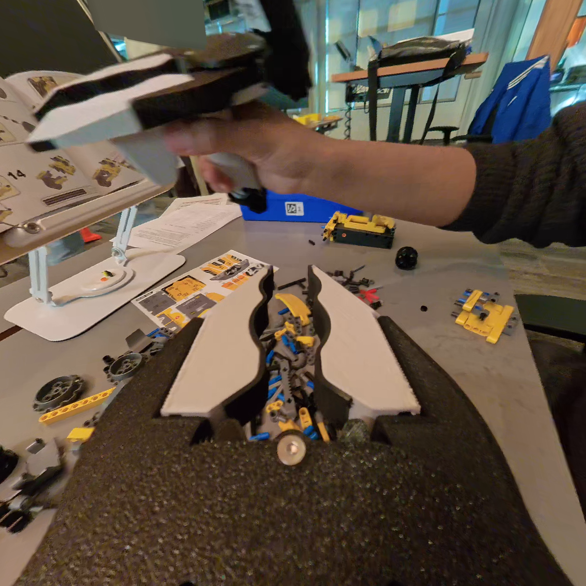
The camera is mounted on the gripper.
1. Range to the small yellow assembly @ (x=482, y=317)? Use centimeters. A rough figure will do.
Approx. 26 centimeters.
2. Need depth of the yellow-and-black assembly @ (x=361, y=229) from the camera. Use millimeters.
Approx. 439 millimeters.
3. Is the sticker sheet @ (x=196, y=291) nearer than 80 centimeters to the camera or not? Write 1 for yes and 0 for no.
1
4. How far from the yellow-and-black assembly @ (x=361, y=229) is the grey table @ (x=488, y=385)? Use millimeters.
Approx. 298 millimeters.
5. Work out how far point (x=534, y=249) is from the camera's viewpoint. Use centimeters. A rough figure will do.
Approx. 176 centimeters.
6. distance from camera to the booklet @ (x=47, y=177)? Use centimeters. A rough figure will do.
Approx. 26 centimeters.
